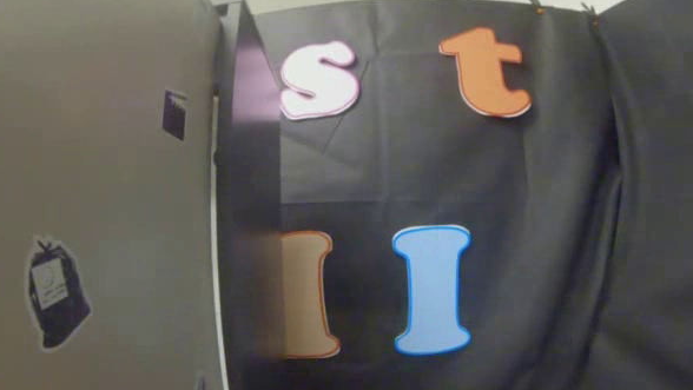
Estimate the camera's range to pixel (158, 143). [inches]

Looking through the camera, pixel (158, 143) is about 10 inches away.

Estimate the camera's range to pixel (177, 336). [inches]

Looking through the camera, pixel (177, 336) is about 10 inches away.

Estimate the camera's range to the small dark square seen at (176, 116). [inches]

Looking through the camera, the small dark square seen at (176, 116) is about 11 inches away.

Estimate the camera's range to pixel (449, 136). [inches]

Looking through the camera, pixel (449, 136) is about 30 inches away.

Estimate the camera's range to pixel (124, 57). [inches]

Looking through the camera, pixel (124, 57) is about 8 inches away.

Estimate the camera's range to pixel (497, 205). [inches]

Looking through the camera, pixel (497, 205) is about 30 inches away.

